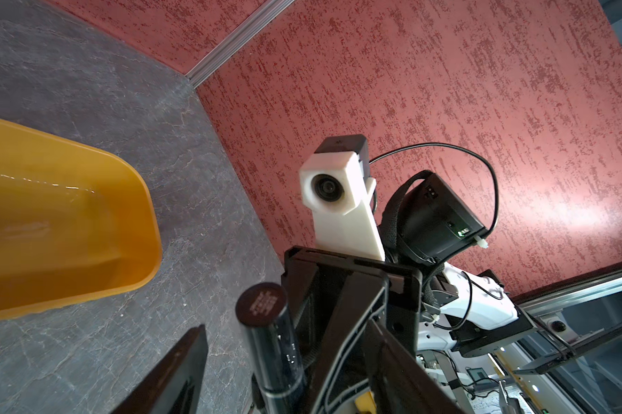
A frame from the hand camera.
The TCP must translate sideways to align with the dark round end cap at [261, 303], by 9 millimetres left.
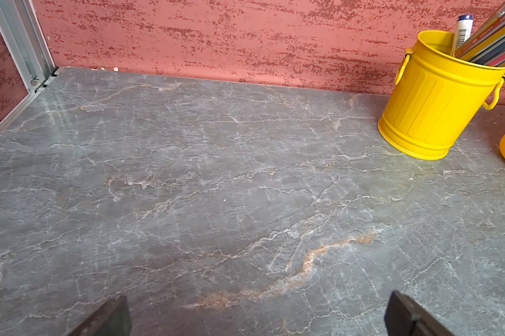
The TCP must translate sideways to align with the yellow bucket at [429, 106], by 192 millimetres right.
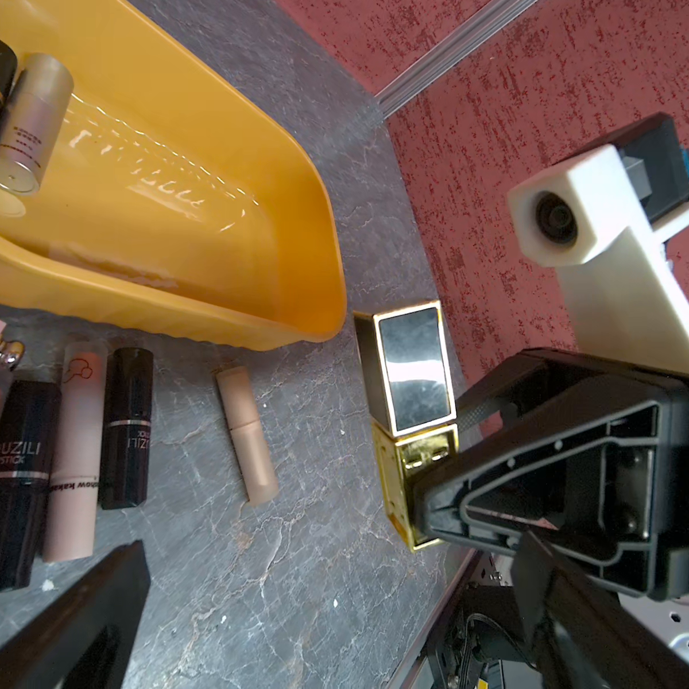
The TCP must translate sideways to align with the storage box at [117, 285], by 88 millimetres left.
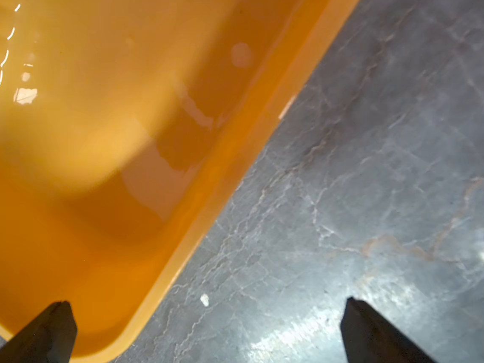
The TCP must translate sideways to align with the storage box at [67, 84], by 81 millimetres left.
